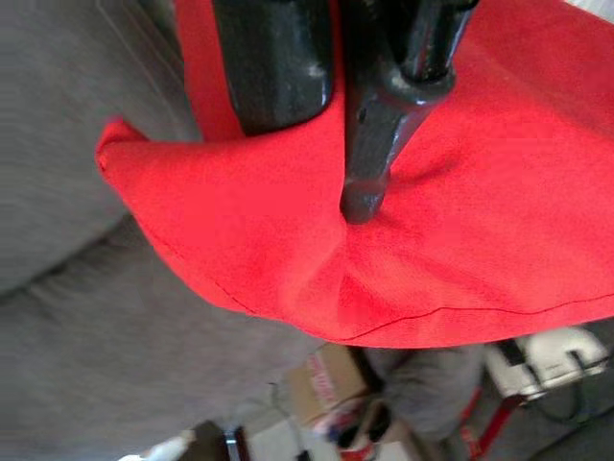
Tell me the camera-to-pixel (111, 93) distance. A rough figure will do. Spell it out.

thirty-three centimetres

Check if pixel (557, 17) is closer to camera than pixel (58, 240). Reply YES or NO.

YES

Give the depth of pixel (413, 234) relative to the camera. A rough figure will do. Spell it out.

eleven centimetres

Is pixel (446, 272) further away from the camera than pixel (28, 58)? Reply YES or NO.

NO

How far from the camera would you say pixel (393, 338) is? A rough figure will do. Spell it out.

twelve centimetres

